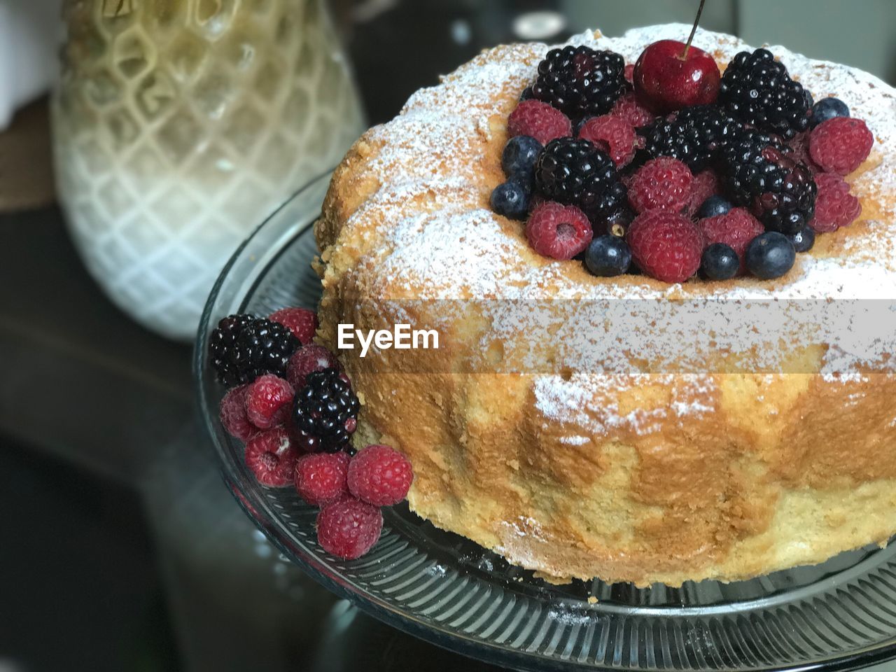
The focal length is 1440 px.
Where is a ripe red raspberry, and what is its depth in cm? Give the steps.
Location: (666, 245)
Edges: (634, 220), (696, 269)
Apparent size = sqrt((696 - 634)**2 + (269 - 220)**2) = 79 px
Actual size ~ 2.0 cm
Distance from the camera = focal length * actual size / apparent size = 1440 * 2.0 / 79 = 36.5 cm
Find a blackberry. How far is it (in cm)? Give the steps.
Location: (691, 135)
Edges: (644, 144), (742, 125)
Apparent size = sqrt((742 - 644)**2 + (144 - 125)**2) = 100 px
Actual size ~ 2.6 cm
Distance from the camera = focal length * actual size / apparent size = 1440 * 2.6 / 100 = 37.4 cm
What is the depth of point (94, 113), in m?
0.467
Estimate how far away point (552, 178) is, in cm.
37.1
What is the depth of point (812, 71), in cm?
42.8
